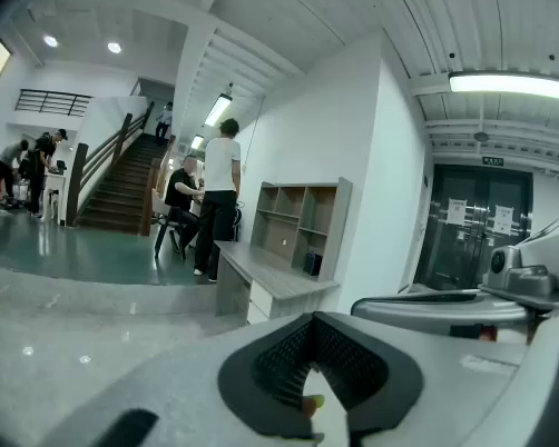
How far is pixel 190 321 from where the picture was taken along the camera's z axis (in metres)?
1.262

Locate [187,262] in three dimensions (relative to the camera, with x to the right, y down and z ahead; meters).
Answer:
(-1.091, 0.450, 1.879)

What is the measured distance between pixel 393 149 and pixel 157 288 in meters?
2.176

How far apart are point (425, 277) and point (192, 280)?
3.471m

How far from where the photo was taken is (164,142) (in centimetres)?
396.4

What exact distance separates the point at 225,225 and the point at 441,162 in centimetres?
359.5

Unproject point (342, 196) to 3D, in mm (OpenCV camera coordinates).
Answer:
(339, -153, 870)

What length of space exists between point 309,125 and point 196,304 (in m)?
1.891

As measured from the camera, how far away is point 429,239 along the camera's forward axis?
2.254 metres

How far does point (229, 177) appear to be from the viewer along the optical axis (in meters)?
1.517

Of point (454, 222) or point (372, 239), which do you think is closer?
point (372, 239)

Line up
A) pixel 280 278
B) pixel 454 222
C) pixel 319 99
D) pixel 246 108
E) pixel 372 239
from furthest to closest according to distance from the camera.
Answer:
pixel 246 108 → pixel 454 222 → pixel 319 99 → pixel 372 239 → pixel 280 278

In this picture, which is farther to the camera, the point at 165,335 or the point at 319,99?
the point at 319,99

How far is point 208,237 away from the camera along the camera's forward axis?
1602mm

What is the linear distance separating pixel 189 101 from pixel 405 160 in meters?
3.777

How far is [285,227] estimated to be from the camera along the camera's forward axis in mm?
1386

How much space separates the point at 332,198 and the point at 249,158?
1645 millimetres

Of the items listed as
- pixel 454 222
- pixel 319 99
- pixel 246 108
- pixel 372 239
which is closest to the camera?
pixel 372 239

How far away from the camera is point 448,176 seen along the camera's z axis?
6.767 feet

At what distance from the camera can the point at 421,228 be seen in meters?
2.153

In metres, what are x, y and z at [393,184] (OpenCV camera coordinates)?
(0.866, -0.320, 1.101)

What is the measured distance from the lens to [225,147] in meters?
1.465

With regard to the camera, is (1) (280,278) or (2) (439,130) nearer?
(1) (280,278)
